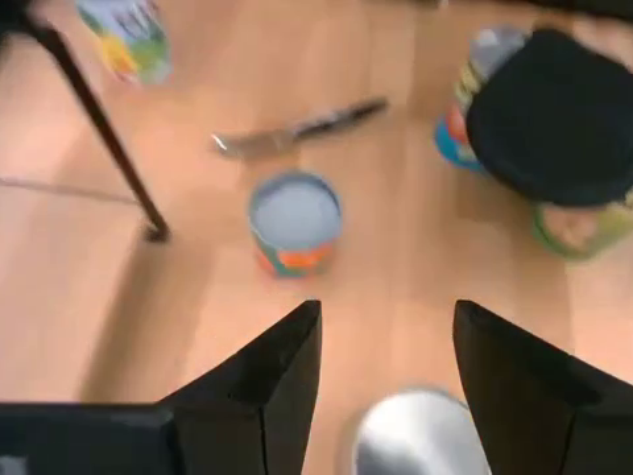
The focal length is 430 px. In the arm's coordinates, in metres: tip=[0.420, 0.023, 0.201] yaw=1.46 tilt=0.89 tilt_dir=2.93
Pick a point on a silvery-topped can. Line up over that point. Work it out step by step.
Silvery-topped can: at (496, 44)
Spot straight below the gripper: (326, 424)
Offset right in the picture ~ 0.115 m
Offset up in the picture ~ 0.254 m
Picture right, in the arm's axes = (cos(yaw), sin(yaw)) = (cos(1.46), sin(1.46)) = (0.111, 0.994)
Picture up, in the arm's axes = (-sin(yaw), cos(yaw)) = (-0.994, 0.111)
Move = offset right * picture right + offset up * picture up = 0.115 * (0.111, 0.994) + 0.254 * (-0.994, 0.111) = (-0.240, 0.143) m
New position = tip + move = (0.420, 0.023) + (-0.240, 0.143) = (0.180, 0.166) m
Distance to move = sqrt((-0.240)**2 + 0.143**2) = 0.279 m
Lined up to begin with (within 0.02 m)? 0.279 >= 0.02, so no
